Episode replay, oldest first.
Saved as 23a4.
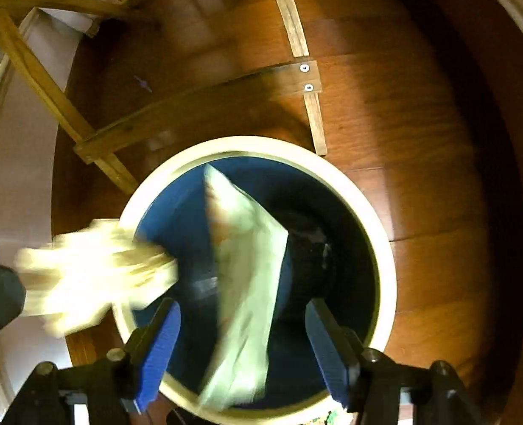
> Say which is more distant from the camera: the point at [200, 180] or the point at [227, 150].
the point at [200, 180]
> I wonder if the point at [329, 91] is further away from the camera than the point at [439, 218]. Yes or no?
yes
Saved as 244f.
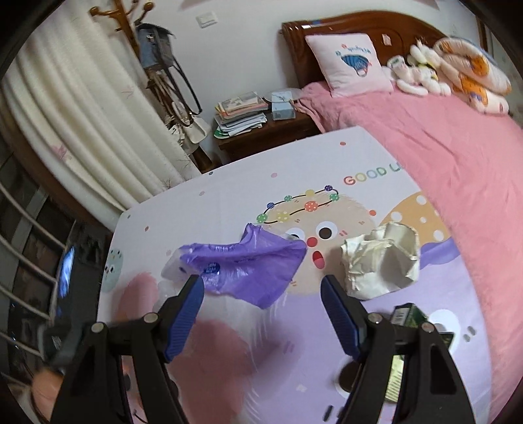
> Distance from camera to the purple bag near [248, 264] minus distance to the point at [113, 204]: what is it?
-209 mm
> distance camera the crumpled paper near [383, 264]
160 mm
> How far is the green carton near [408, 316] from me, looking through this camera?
130 mm
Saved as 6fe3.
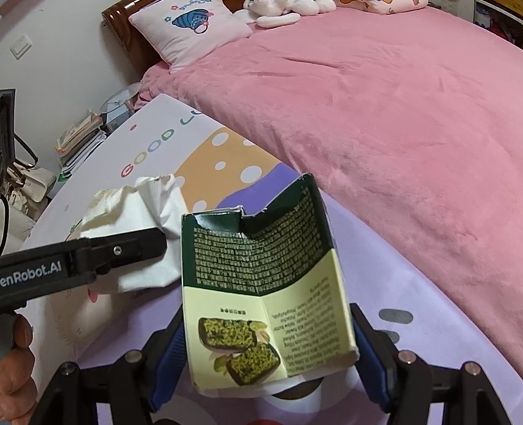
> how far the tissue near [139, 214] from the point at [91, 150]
830 mm
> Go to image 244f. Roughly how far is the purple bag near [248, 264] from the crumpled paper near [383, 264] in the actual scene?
146 mm
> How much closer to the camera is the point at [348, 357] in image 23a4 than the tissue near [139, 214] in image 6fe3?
75 mm
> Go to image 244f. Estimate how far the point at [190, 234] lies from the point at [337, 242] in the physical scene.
234 mm
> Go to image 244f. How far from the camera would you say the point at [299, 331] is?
195 mm
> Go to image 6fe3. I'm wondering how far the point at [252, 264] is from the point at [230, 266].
12 mm
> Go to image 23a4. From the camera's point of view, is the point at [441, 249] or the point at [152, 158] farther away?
the point at [152, 158]
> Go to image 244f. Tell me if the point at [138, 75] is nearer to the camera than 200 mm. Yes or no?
no
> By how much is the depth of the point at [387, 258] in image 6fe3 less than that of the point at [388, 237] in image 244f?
29 mm
